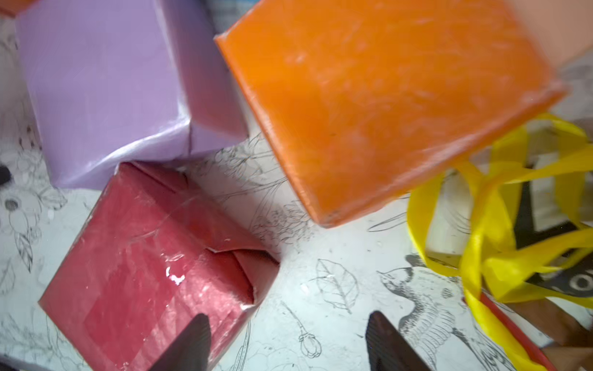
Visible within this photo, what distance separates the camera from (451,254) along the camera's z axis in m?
0.20

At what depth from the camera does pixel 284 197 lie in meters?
0.22

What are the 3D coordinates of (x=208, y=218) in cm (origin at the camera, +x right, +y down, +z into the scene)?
(-6.7, 2.4, 18.4)

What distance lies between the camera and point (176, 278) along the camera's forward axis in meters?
0.16

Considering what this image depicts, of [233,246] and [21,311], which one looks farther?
[21,311]

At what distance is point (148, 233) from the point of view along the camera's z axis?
0.16 metres

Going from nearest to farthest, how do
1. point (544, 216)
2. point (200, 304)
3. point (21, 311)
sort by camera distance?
1. point (200, 304)
2. point (544, 216)
3. point (21, 311)

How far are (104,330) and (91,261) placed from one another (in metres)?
0.05

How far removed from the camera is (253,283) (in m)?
0.16

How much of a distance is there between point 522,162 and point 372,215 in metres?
0.11

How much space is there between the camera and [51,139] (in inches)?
6.92

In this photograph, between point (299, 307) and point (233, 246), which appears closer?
point (233, 246)

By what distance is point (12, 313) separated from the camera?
0.986 ft

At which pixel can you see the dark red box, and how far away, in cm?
(156, 262), 16.3 cm

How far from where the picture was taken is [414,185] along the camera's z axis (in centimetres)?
13.5

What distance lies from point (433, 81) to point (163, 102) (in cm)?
15.8

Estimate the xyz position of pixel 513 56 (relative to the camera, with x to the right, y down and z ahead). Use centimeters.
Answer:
(10.1, -5.6, 11.8)

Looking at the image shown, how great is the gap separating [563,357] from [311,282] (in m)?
0.18
